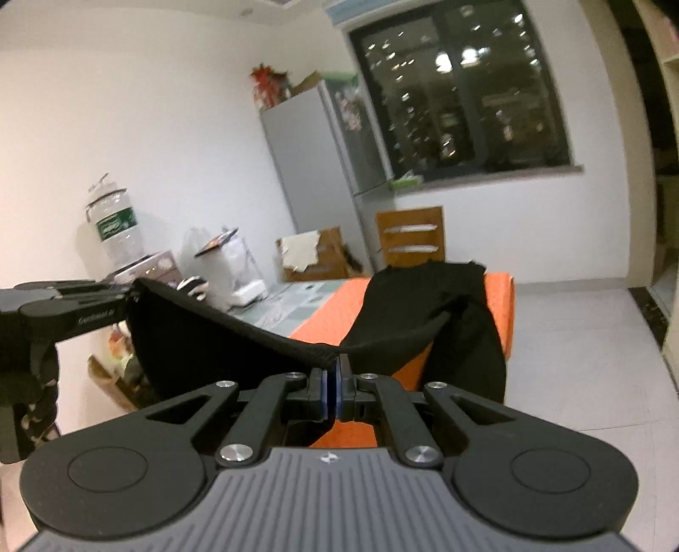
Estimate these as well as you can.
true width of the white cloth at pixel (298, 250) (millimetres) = 220
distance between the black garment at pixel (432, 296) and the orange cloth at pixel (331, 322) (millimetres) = 311
